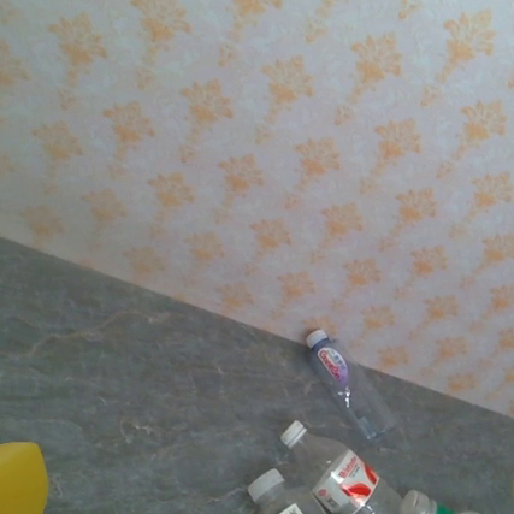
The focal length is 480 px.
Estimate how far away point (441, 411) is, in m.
0.801
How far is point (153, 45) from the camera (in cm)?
48.8
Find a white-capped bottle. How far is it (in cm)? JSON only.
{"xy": [360, 502], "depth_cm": 53.7}
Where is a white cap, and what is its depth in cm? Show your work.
Location: (272, 478)
Edge pixels: (249, 495), (279, 473)
Span in the image = √((279 - 249)² + (495 - 473)²) = 37 px
Real span ≈ 4.0 cm
Distance from the camera = focal length × real span / span in the image = 480 × 4.0 / 37 = 51.9 cm
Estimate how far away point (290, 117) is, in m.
0.534
